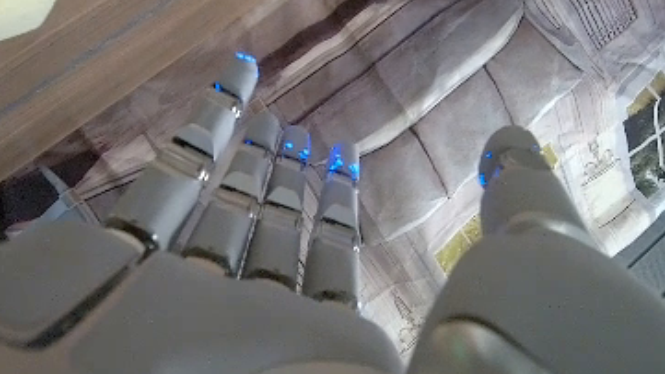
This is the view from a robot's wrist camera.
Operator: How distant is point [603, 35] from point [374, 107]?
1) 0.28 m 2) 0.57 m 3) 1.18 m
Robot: 2)
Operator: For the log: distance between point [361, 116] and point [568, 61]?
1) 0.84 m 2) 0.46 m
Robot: 2)
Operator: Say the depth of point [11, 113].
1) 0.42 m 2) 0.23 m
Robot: 1)
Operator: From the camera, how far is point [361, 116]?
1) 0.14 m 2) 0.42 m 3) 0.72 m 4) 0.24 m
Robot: 3)
